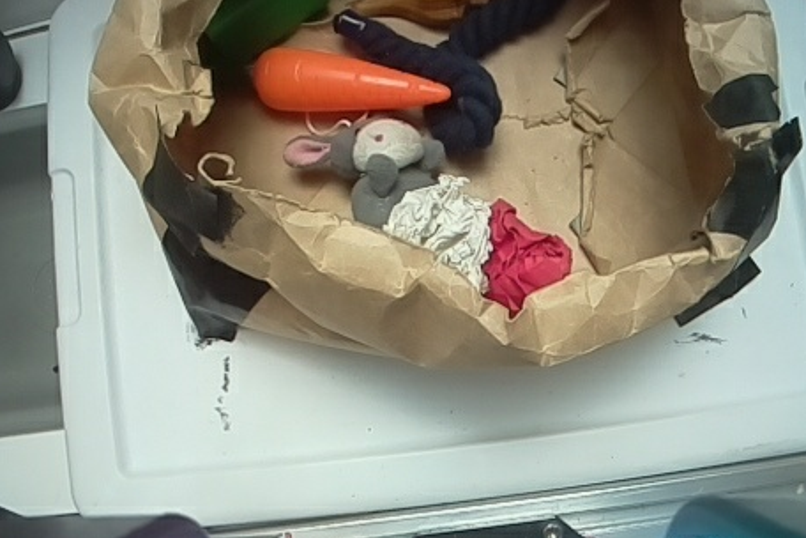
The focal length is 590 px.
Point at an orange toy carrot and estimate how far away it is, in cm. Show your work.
Pixel: (296, 80)
Edge pixels: (253, 77), (448, 89)
Span in pixels = sqrt((448 - 253)^2 + (89 - 77)^2) = 195 px
Real span: about 9.5 cm
Depth = focal length * real span / span in pixels = 590 * 9.5 / 195 = 28.7 cm
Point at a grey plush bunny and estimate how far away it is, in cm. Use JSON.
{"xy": [382, 154], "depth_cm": 24.6}
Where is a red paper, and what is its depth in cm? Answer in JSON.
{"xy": [527, 261], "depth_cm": 25.0}
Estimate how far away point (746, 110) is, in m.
0.187
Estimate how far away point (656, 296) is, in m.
0.184
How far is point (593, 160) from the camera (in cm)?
28.9
